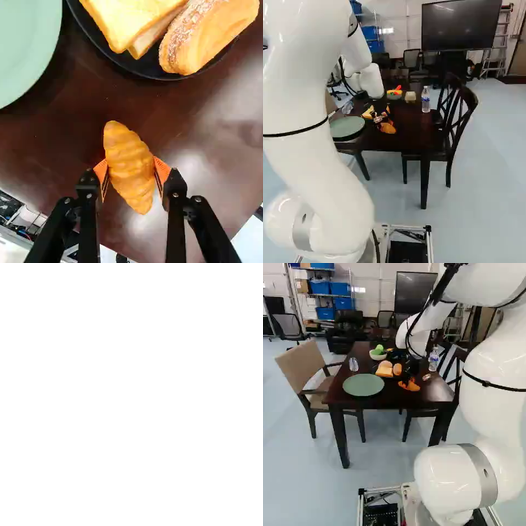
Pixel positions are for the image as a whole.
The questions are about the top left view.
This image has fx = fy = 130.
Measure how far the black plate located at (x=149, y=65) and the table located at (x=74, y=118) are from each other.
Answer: 12.5 centimeters or so.
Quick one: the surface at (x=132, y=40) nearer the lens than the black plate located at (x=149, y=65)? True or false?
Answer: true
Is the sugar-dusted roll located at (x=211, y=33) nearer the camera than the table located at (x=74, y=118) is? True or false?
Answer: true
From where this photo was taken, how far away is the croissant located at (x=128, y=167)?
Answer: Around 15.8 centimeters.
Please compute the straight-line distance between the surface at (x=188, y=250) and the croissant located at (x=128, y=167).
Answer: The distance is about 24.2 centimeters.
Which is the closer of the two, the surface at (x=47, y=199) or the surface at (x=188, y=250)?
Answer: I'd say the surface at (x=47, y=199).
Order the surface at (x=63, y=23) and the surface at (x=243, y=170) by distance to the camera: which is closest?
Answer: The surface at (x=63, y=23), I think.
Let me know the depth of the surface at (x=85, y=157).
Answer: Its depth is about 19.0 centimeters.
